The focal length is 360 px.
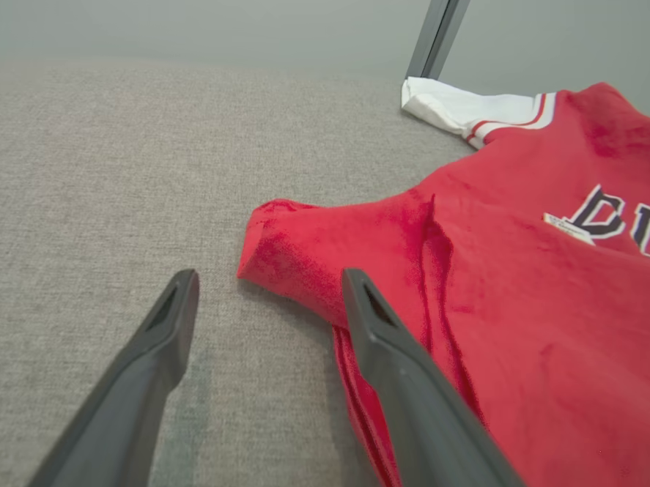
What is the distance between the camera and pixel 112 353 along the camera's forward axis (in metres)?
0.12

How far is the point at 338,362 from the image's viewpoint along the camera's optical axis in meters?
0.13

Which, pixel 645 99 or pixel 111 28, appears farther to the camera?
pixel 645 99

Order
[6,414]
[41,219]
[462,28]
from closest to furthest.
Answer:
[6,414] < [41,219] < [462,28]

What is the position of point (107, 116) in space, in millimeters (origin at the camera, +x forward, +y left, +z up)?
(224, 145, 86)

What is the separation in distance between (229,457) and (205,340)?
0.04 metres

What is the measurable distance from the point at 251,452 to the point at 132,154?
17.1 centimetres

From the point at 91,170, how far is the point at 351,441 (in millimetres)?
184

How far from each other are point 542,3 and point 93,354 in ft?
2.64

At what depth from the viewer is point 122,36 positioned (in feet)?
1.78

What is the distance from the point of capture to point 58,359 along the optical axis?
11.3cm

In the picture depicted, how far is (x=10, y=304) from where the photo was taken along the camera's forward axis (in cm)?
12.2

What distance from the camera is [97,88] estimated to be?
256mm

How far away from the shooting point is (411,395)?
68 millimetres

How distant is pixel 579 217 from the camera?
214 millimetres

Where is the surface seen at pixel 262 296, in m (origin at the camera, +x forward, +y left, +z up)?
(0.146, 0.026, -0.022)

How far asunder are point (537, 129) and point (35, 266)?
31.7 cm

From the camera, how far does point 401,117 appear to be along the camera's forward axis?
0.29 m

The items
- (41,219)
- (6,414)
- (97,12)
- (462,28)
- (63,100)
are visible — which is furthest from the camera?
(462,28)

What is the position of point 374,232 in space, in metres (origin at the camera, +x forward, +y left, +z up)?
(0.160, -0.021, 0.004)

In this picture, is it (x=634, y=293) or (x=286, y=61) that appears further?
(x=286, y=61)

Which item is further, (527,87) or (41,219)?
(527,87)

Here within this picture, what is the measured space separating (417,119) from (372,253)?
0.574ft
